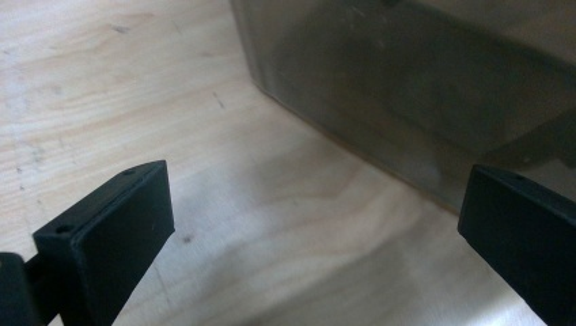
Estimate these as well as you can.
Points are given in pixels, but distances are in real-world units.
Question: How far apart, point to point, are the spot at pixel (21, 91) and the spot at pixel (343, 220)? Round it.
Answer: 19 cm

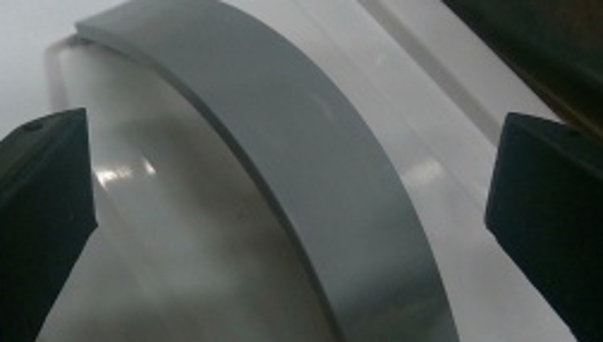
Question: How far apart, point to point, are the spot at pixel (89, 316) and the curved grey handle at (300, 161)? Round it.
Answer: 7 cm

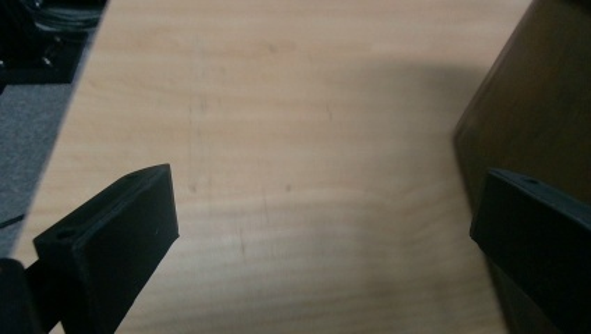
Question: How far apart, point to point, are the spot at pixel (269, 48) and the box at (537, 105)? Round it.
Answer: 20 cm

